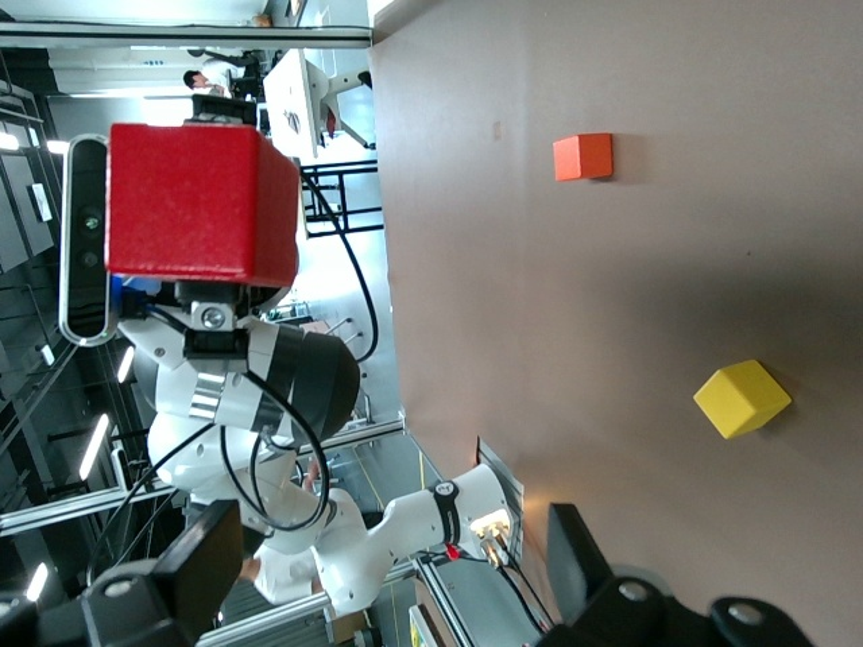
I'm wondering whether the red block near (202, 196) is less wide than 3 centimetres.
no

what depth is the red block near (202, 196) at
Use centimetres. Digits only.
17.0

